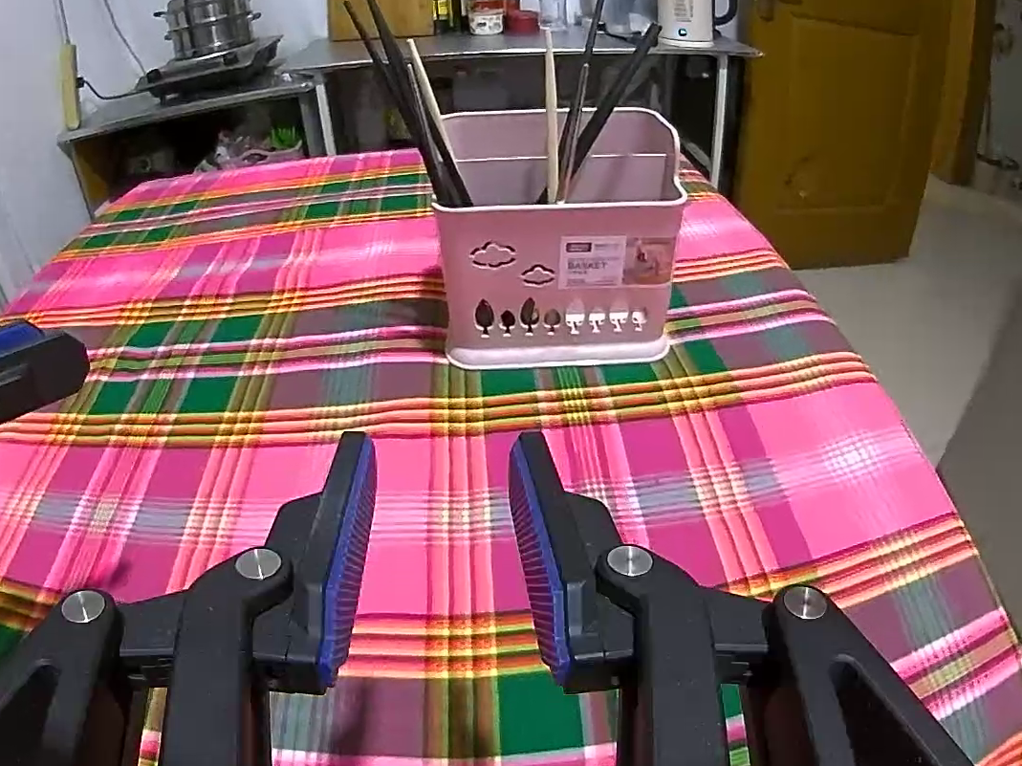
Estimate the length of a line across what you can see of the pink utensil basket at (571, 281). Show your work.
True span ≈ 13.9 cm
Opposite edges: (440, 241), (678, 234)
Span in pixels = √((678 − 440)² + (241 − 234)²) = 238 px
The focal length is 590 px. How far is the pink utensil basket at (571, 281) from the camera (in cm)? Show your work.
Depth = focal length × true span ÷ span in pixels = 590 × 13.9 ÷ 238 = 34.5 cm
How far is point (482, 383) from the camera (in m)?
0.363
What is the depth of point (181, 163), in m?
1.533
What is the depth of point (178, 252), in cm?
56.4
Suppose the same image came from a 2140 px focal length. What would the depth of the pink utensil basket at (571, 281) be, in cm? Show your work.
Depth = focal length × true span ÷ span in pixels = 2140 × 13.9 ÷ 238 = 125.0 cm
